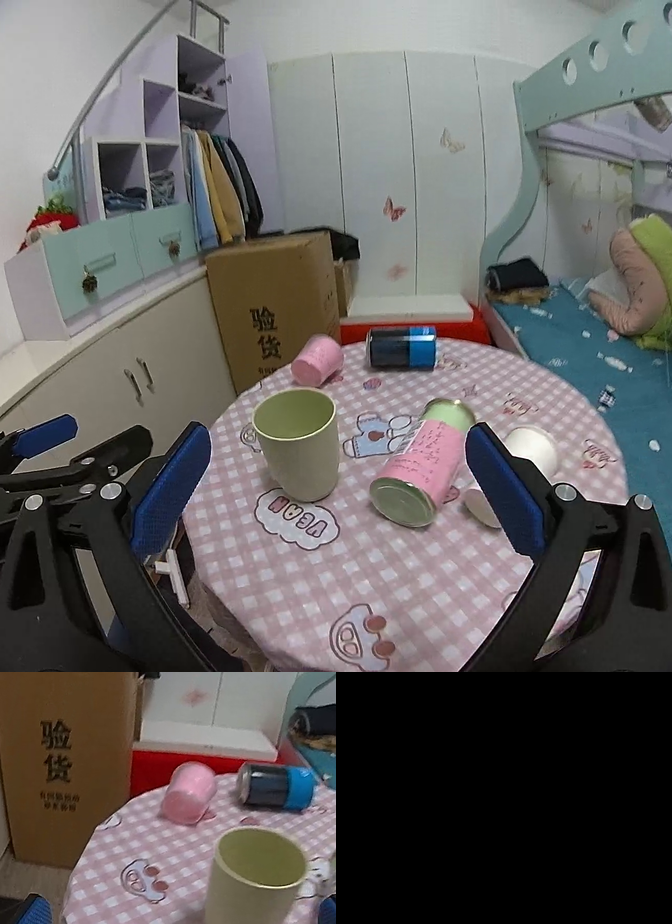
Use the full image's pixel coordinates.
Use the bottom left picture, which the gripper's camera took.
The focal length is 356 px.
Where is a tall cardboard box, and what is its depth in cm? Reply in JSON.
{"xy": [63, 751], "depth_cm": 109.7}
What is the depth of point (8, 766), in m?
1.117
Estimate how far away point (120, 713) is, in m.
1.048
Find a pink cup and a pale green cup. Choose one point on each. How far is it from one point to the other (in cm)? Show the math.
Pink cup: at (188, 793), depth ≈ 45.5 cm
Pale green cup: at (255, 890), depth ≈ 24.4 cm
Offset in the image plane ≈ 8.5 cm
Depth offset = 45.5 - 24.4 = 21.1 cm
Straight-line distance = √(offset in the image plane² + depth offset²) = √(8.5² + 21.1²) = 22.7 cm
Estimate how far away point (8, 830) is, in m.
1.272
